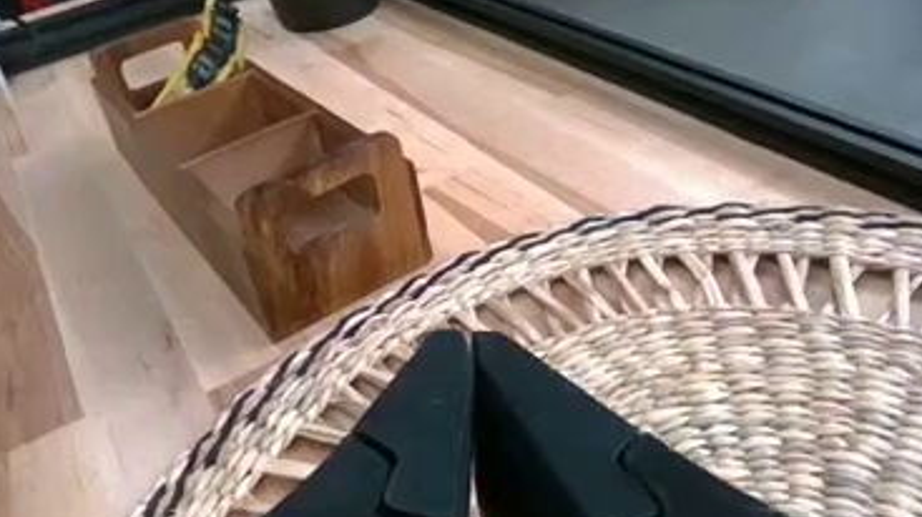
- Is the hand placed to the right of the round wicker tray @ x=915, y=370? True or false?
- False.
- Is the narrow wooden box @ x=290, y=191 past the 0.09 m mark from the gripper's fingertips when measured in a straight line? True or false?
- True.
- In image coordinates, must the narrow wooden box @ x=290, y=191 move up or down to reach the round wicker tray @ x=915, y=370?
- Down.
